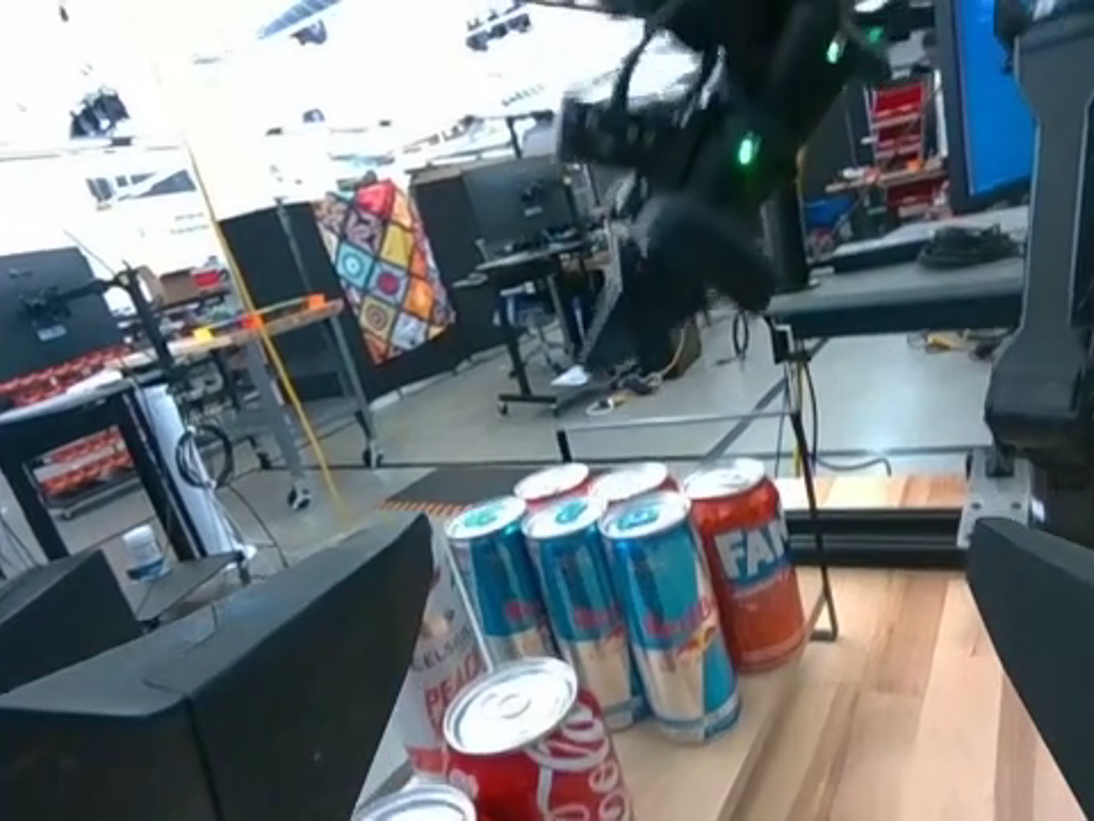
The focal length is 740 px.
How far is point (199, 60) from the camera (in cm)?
467.8
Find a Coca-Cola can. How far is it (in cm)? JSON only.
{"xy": [534, 767], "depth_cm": 26.6}
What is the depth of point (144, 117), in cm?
455.3
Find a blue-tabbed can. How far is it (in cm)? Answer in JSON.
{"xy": [484, 532], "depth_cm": 43.7}
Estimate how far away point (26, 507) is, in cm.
265.3
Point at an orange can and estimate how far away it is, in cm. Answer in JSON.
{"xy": [732, 493], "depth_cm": 43.6}
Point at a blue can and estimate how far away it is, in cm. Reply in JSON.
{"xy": [657, 562], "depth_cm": 38.6}
